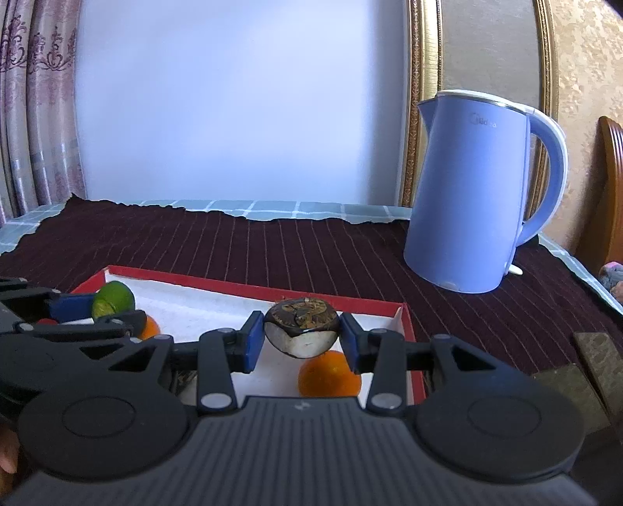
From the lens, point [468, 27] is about 44.6 centimetres away.
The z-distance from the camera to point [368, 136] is 71.4 centimetres.
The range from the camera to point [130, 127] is 82.3 centimetres.
